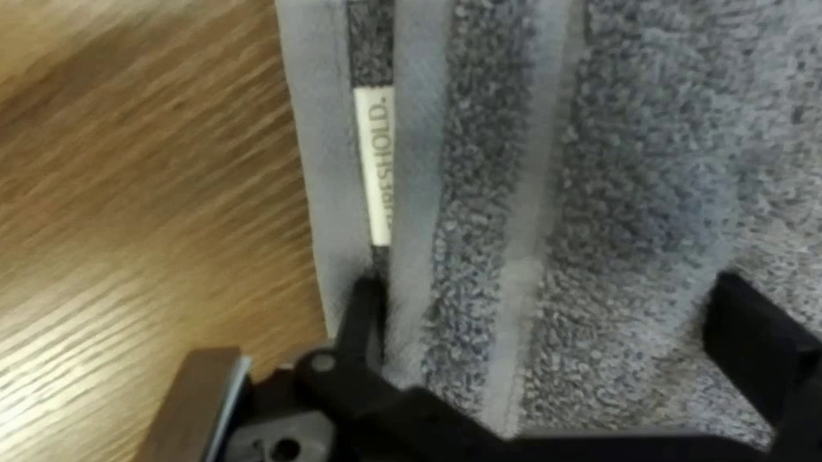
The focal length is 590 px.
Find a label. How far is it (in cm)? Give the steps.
Location: (374, 97)
Edge pixels: (373, 87), (380, 245)
Size in pixels = √((380 − 373)² + (245 − 87)²) = 158 px
Real size ≈ 4.1 cm
Depth = focal length × real size / size in pixels = 590 × 4.1 / 158 = 15.3 cm
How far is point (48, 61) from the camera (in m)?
0.15
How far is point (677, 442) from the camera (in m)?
0.09
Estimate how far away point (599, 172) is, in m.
0.15
